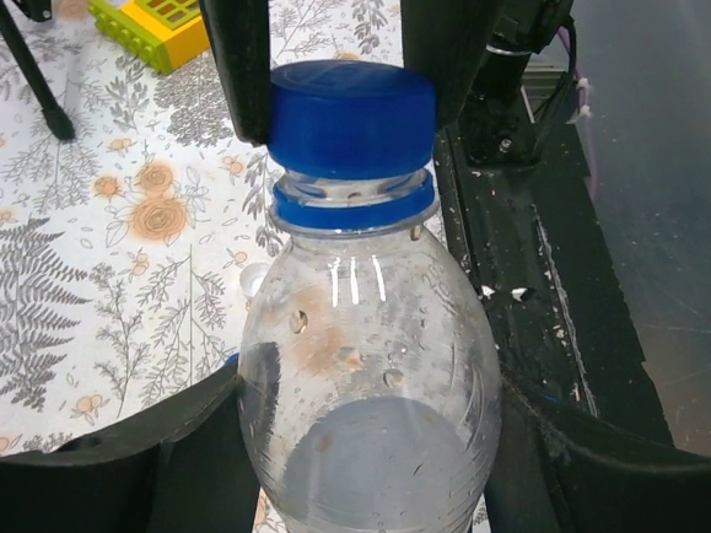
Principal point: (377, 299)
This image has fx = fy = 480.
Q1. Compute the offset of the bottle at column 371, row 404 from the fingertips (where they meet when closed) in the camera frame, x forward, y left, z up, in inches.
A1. (-2.3, 0.0, -0.1)

